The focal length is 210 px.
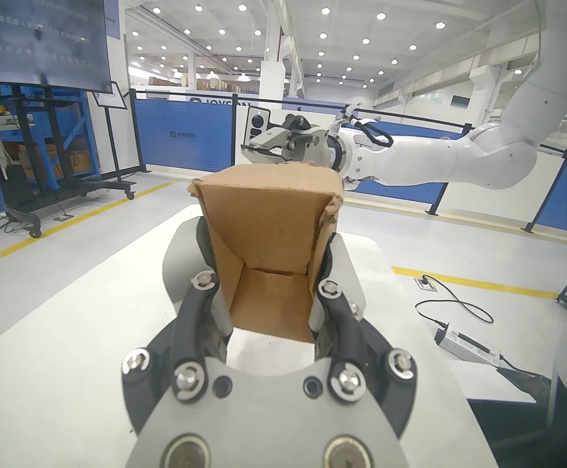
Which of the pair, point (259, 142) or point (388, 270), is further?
point (388, 270)

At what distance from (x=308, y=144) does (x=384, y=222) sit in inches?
98.73

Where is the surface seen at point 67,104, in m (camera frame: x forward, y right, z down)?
(1.656, -1.737, -1.143)

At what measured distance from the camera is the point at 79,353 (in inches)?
9.30

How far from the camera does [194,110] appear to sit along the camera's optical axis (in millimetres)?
2792

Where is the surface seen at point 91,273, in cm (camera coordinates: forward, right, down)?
(35.6, -31.4, 6.2)

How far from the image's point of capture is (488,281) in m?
1.527

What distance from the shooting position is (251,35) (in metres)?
4.503

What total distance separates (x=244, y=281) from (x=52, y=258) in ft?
5.913

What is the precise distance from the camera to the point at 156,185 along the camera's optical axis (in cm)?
277.5

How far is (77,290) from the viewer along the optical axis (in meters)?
0.319

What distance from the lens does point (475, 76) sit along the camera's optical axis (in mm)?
3662

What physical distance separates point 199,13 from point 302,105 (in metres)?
3.631

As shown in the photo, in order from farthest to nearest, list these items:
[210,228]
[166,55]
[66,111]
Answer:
[166,55] → [66,111] → [210,228]

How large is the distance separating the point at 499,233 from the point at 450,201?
0.666 m

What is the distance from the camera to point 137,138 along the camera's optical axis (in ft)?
10.255

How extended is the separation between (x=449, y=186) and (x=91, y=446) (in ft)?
11.969

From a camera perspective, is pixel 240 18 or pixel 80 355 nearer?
pixel 80 355

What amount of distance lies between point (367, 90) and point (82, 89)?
19.422ft

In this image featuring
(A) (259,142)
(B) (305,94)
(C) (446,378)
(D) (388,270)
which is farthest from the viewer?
(B) (305,94)

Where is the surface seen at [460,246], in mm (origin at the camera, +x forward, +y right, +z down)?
(2003, 1875, 86)

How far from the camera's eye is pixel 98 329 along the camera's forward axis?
26.8 cm
